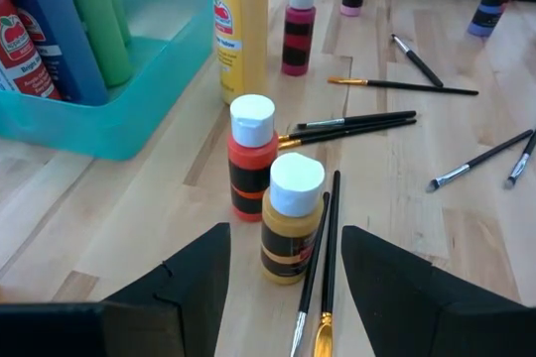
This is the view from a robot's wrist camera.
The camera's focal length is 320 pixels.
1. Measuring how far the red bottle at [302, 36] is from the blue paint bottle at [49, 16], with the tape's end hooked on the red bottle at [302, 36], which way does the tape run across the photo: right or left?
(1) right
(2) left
(2)
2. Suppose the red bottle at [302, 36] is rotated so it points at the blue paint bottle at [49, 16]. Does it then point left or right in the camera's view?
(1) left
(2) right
(1)
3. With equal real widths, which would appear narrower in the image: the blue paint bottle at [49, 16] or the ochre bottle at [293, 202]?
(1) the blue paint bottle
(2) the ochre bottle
(1)
